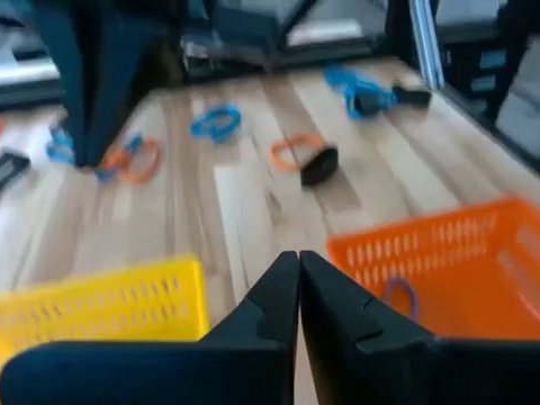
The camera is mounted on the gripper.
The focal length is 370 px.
range to the orange basket located at (468, 270) ... 28.2 centimetres
distance from camera to the spot at pixel (532, 327) ... 24.6 centimetres
the spot at pixel (97, 59)-to-spot at pixel (366, 217) depth gap ... 13.8 centimetres
